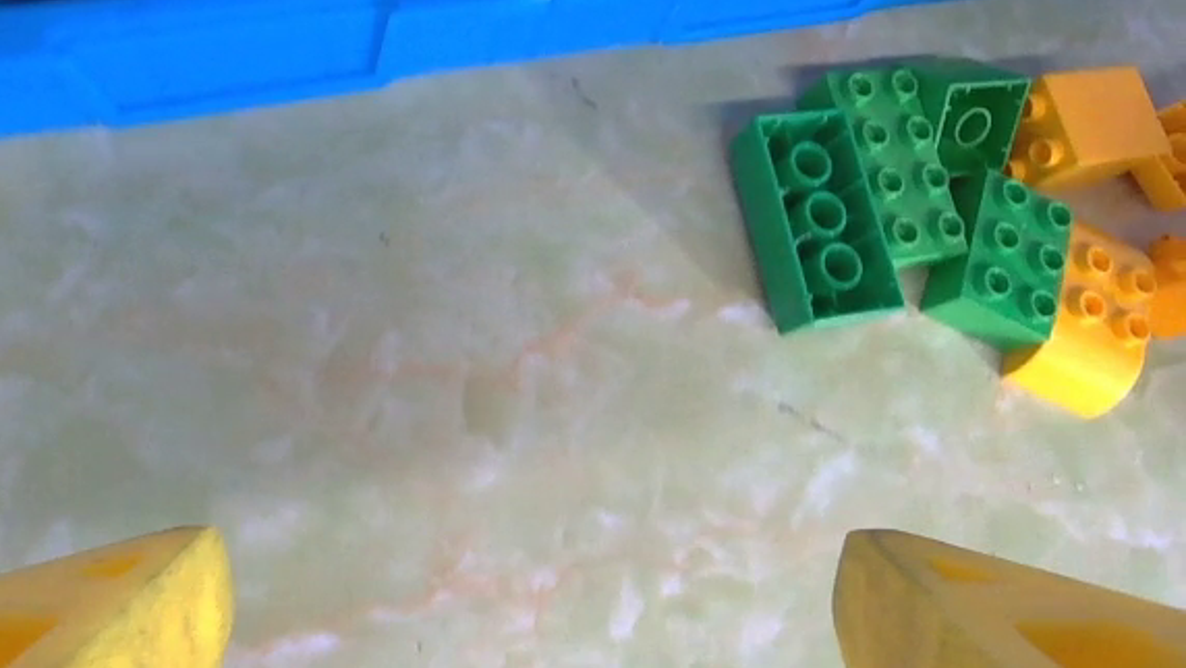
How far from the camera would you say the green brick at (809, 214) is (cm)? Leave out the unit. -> 24.6
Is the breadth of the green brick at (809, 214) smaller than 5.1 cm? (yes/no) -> yes
